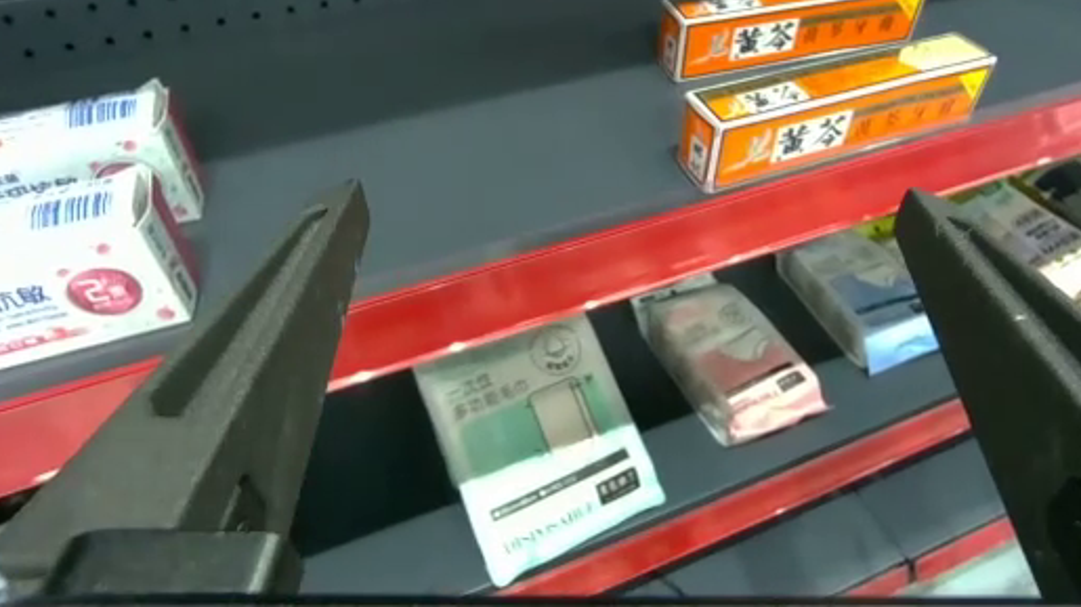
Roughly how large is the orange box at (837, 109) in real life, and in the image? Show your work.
Physical size ≈ 18.7 cm
Endpoints: (680, 146), (989, 75)
Size in pixels = sqrt((989 - 680)^2 + (146 - 75)^2) = 317 px
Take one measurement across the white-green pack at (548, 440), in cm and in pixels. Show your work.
Physical size ≈ 17.0 cm
Endpoints: (452, 479), (625, 410)
Size in pixels = sqrt((625 - 452)^2 + (479 - 410)^2) = 186 px
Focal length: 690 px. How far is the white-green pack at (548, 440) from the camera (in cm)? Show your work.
Depth = focal length * physical size / size in pixels = 690 * 17.0 / 186 = 63.1 cm
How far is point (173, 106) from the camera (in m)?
0.360
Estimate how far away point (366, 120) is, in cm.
43.4
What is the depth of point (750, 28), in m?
0.450
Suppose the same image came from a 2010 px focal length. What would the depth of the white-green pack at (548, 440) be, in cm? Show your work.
Depth = focal length * physical size / size in pixels = 2010 * 17.0 / 186 = 183.7 cm
